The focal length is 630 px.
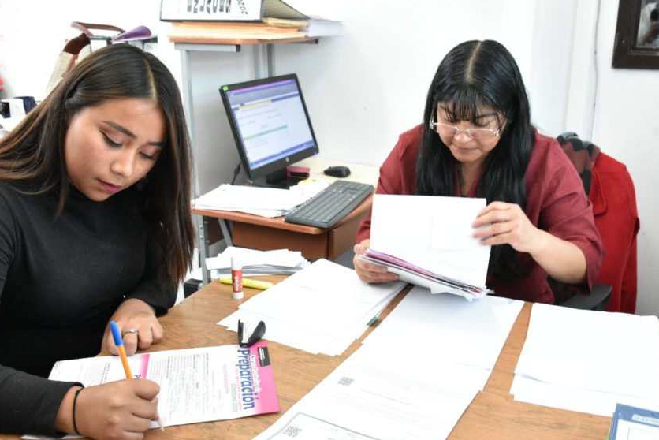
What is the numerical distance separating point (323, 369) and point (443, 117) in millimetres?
685

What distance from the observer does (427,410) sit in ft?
3.08

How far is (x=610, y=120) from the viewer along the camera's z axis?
2.28m

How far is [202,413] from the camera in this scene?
94 centimetres

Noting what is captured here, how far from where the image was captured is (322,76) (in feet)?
9.08

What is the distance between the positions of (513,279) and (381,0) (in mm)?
1459

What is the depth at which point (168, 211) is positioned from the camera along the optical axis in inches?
52.9

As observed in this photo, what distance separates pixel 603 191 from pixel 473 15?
96 centimetres

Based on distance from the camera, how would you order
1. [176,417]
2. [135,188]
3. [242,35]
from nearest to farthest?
[176,417] < [135,188] < [242,35]

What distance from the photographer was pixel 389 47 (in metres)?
2.60

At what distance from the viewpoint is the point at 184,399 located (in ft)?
3.20

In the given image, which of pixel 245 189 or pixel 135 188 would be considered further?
pixel 245 189

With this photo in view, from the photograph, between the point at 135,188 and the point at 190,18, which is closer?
the point at 135,188

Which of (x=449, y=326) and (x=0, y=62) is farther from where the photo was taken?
(x=0, y=62)

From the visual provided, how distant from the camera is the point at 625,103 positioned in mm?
2245

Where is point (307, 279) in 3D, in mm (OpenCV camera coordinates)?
(-50, 134, 1431)

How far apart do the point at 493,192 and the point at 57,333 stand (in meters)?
1.01

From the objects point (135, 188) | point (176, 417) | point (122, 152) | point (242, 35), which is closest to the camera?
point (176, 417)

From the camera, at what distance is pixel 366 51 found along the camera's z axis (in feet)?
8.70

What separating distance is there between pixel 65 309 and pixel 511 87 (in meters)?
1.06

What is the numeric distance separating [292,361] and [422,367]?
0.22 meters

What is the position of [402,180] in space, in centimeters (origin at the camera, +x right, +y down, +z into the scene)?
(19, -11, 167)

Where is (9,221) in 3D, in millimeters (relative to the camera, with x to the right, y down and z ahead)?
(-529, 3, 1069)
